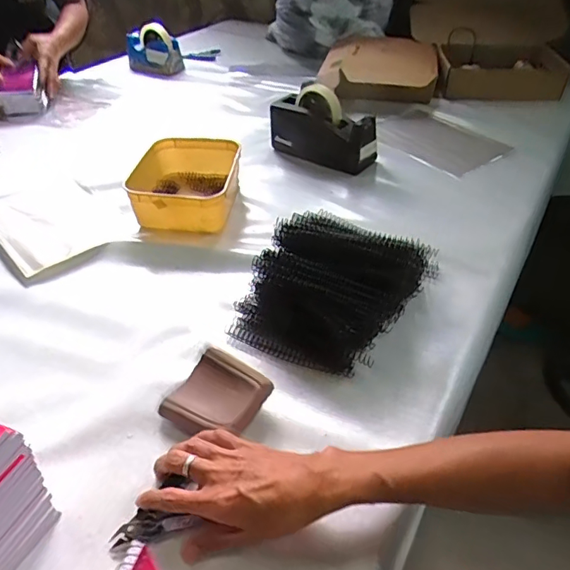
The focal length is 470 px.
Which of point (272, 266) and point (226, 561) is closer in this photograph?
point (226, 561)

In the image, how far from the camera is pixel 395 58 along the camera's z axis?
3.559 ft

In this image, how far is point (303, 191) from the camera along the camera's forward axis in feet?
2.825

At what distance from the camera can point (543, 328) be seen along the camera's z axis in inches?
56.78

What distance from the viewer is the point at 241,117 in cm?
117.8

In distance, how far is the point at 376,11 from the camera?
137.1 centimetres

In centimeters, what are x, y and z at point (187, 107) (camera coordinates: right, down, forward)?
(-25.4, -46.5, 124.2)

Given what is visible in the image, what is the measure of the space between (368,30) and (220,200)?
0.940m

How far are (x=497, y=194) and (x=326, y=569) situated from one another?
83.8 cm

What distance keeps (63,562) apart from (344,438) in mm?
258

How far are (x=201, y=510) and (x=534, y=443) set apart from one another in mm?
268

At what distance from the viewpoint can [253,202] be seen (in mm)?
824

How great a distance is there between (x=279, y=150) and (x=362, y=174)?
179mm

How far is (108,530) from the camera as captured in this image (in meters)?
0.398

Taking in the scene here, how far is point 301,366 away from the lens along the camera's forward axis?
0.526 meters

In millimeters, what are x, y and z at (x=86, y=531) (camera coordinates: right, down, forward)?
(-166, 207, 398)

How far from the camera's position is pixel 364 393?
490mm

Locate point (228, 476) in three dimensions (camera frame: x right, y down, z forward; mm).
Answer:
(-45, 151, 374)

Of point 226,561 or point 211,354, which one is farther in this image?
point 211,354

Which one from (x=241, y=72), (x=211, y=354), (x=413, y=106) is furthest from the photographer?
(x=241, y=72)

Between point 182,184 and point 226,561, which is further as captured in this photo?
point 182,184

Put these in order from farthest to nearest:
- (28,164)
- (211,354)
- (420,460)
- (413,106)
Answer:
1. (413,106)
2. (28,164)
3. (211,354)
4. (420,460)

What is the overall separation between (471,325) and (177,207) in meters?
0.441
